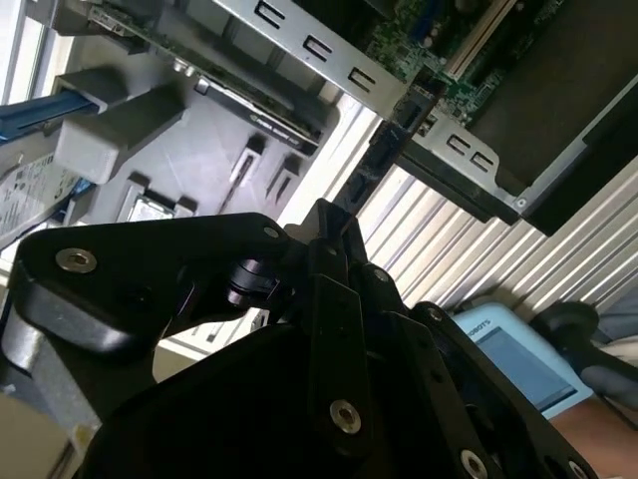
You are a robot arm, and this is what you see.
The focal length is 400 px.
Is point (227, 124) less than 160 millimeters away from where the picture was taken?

no

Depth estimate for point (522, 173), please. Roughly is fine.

217 millimeters

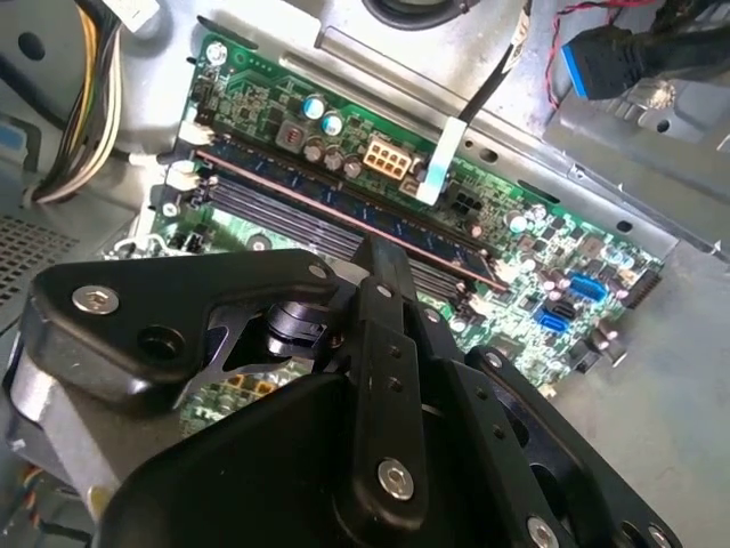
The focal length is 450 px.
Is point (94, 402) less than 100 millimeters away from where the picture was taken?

yes

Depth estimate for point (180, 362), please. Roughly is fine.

68 millimeters

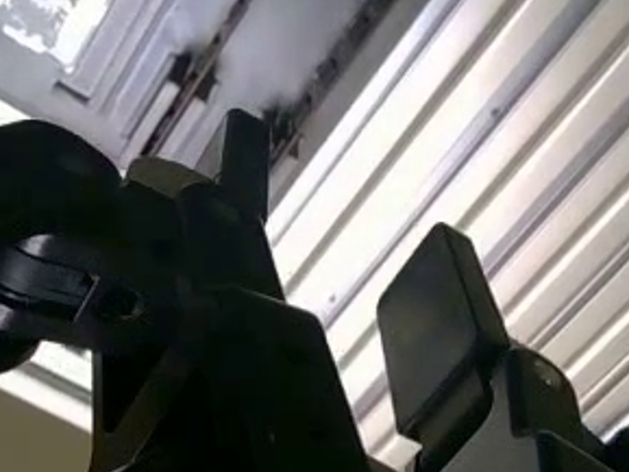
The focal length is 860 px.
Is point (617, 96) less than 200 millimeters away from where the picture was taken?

no

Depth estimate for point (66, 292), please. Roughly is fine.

101 millimeters

